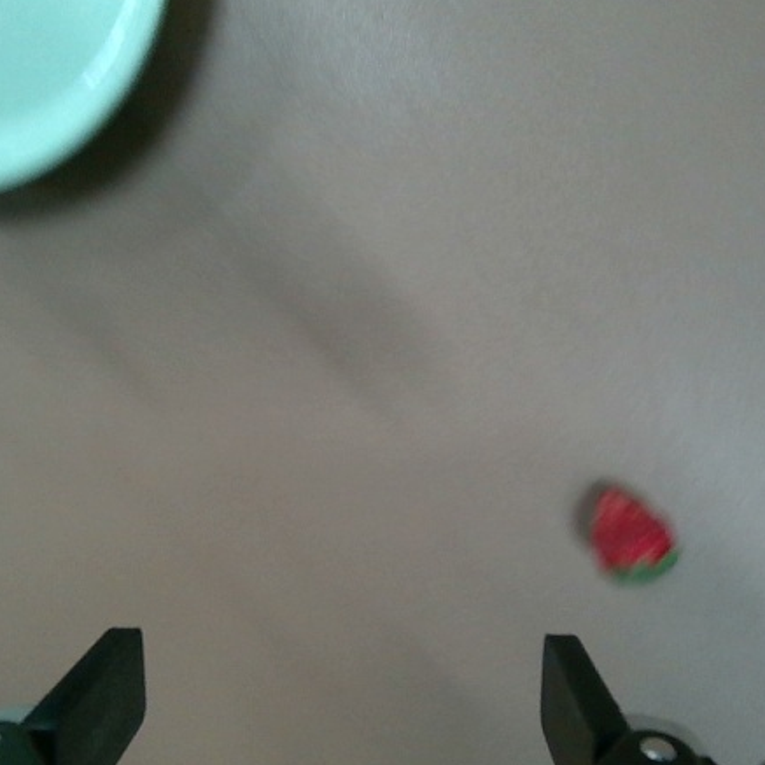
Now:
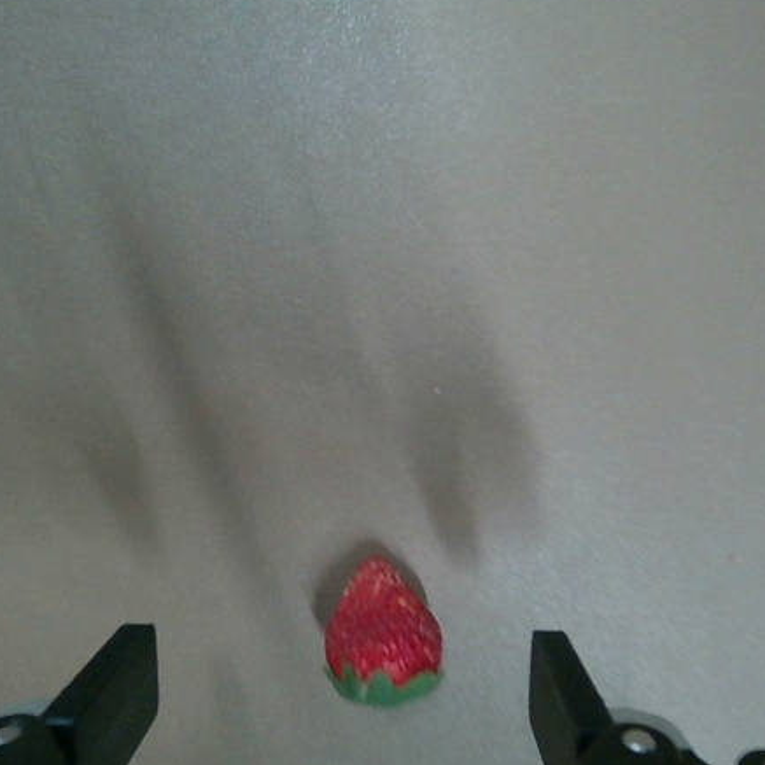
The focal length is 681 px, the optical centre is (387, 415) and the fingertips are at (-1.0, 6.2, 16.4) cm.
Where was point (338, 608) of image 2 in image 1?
[596, 527]
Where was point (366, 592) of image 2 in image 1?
[612, 513]
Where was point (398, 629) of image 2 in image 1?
[642, 528]
